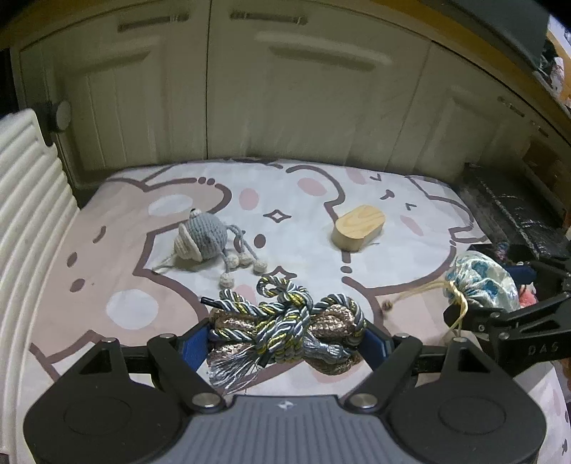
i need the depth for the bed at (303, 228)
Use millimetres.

around 341 millimetres

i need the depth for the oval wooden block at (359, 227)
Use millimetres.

around 328 millimetres

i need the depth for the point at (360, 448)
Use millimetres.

around 44 millimetres

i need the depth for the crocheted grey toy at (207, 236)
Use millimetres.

around 258 millimetres

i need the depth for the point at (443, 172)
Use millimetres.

around 501 millimetres

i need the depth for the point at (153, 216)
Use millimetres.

around 325 millimetres

